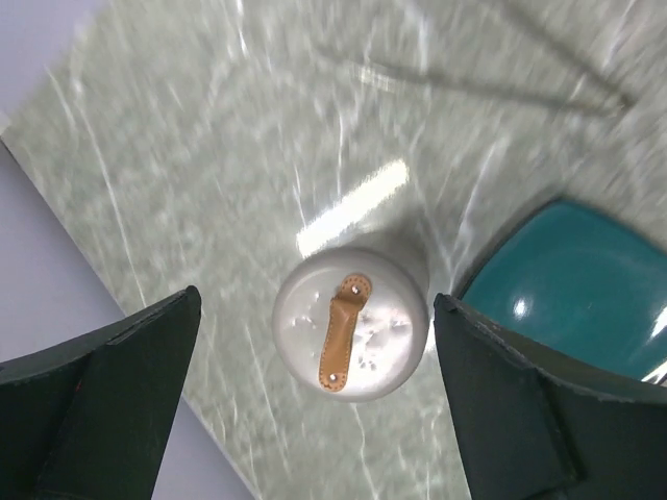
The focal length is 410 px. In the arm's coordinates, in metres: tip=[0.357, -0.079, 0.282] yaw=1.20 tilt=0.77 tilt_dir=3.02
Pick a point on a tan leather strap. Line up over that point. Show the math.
Tan leather strap: pixel (350, 299)
Going straight down, the gripper lands at: (368, 253)
Offset right in the picture ≈ -0.008 m
Offset up in the picture ≈ -0.028 m
Picture right, in the arm's axes = (cos(yaw), sin(yaw)) = (cos(1.20), sin(1.20)) = (0.362, 0.932)
Picture up, in the arm's axes = (-sin(yaw), cos(yaw)) = (-0.932, 0.362)
Move = offset right × picture right + offset up × picture up = -0.008 × (0.362, 0.932) + (-0.028) × (-0.932, 0.362) = (0.023, -0.018) m
New position = tip + move = (0.357, -0.079) + (0.023, -0.018) = (0.380, -0.097) m
Length of the move = √(0.023² + (-0.018)²) = 0.029 m
Lined up before moving (within 0.02 m)? 0.029 ≥ 0.02, so no
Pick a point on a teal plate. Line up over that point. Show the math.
Teal plate: pixel (575, 281)
Going straight down, the gripper lands at: (368, 253)
Offset right in the picture ≈ 0.170 m
Offset up in the picture ≈ -0.037 m
Picture right, in the arm's axes = (cos(yaw), sin(yaw)) = (cos(1.20), sin(1.20)) = (0.362, 0.932)
Picture up, in the arm's axes = (-sin(yaw), cos(yaw)) = (-0.932, 0.362)
Move = offset right × picture right + offset up × picture up = 0.170 × (0.362, 0.932) + (-0.037) × (-0.932, 0.362) = (0.096, 0.145) m
New position = tip + move = (0.357, -0.079) + (0.096, 0.145) = (0.453, 0.066) m
Length of the move = √(0.096² + 0.145²) = 0.174 m
Lined up before moving (within 0.02 m)? 0.174 ≥ 0.02, so no
